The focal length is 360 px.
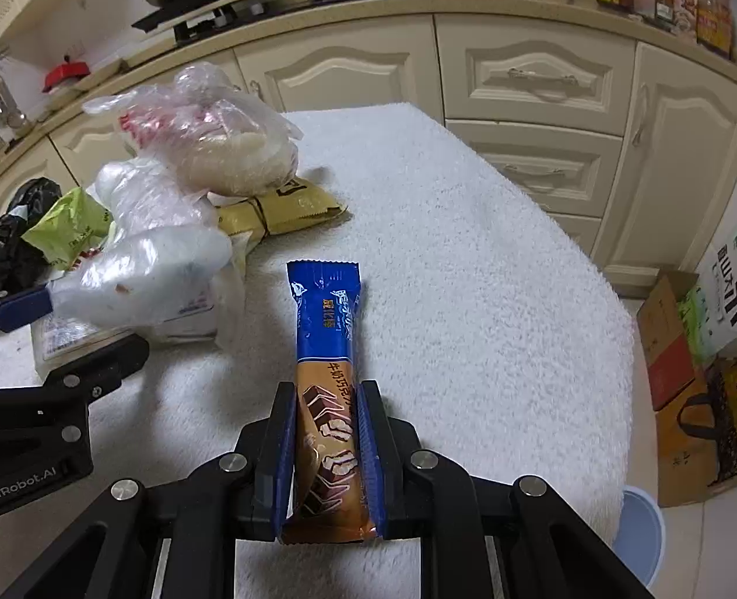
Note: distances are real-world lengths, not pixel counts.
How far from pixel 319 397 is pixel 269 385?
0.027 m

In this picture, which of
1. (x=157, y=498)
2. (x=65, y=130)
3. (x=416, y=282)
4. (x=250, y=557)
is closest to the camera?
(x=157, y=498)

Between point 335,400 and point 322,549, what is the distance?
46 millimetres

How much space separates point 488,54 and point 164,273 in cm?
61.2

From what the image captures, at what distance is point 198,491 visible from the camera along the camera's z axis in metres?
0.061

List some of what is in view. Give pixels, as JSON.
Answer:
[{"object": "blue bin", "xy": [640, 529]}]

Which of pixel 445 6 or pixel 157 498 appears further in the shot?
pixel 445 6

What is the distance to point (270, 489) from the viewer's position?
67mm

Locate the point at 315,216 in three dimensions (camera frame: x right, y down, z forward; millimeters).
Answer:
(-25, -40, 167)

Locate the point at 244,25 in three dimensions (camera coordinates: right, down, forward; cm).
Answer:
(-20.8, -50.5, 48.4)

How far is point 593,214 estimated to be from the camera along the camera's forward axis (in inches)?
26.51

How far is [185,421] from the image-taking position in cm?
11.4

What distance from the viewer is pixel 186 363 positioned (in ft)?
0.429

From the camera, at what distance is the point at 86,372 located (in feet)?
0.331

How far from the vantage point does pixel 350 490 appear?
0.088m

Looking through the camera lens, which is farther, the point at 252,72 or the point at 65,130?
the point at 65,130

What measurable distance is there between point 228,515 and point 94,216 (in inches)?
8.95

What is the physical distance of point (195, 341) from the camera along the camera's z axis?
13.6 centimetres
